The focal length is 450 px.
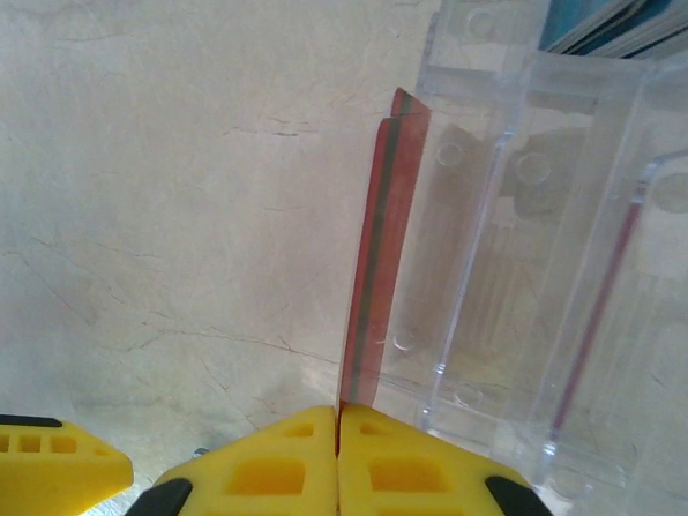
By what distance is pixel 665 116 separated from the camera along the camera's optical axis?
11.7cm

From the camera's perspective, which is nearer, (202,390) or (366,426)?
(366,426)

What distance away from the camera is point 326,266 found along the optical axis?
162mm

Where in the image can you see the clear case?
[543, 269]

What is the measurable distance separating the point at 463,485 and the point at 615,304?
0.09m

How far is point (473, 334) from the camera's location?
145mm

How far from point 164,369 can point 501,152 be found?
0.17 meters

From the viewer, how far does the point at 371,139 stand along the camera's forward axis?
148 mm

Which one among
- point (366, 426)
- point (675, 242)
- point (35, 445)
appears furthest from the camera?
point (35, 445)

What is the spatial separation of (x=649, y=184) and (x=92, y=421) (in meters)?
0.26

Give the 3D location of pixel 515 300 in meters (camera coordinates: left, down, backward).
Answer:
(-0.052, 0.013, -0.138)

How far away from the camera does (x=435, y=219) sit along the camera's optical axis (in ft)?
0.47

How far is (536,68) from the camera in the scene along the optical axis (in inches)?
4.98

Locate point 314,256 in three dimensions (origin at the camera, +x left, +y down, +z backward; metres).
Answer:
(0.011, 0.000, -0.163)

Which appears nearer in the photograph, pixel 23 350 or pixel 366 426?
pixel 366 426

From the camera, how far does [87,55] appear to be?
0.629 feet

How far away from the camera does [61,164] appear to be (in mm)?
208

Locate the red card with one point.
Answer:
[379,269]

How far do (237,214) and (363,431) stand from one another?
0.12m
